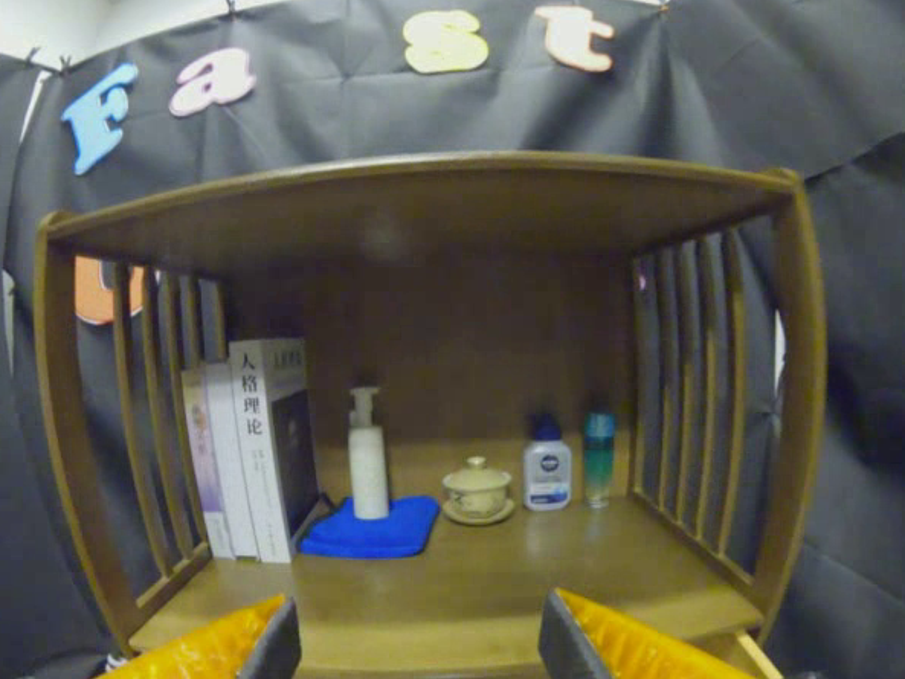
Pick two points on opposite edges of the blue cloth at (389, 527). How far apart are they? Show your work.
Physical size ~ 13.8 cm
Edge pixels: (313, 527), (432, 527)
Apparent size = 432 - 313 = 119 px
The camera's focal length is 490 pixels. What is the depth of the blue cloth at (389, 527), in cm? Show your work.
Depth = focal length * physical size / apparent size = 490 * 13.8 / 119 = 56.8 cm
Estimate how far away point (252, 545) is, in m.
0.497
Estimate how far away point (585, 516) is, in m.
0.587
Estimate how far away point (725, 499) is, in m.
0.381
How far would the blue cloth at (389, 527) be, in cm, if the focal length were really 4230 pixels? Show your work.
Depth = focal length * physical size / apparent size = 4230 * 13.8 / 119 = 490.5 cm
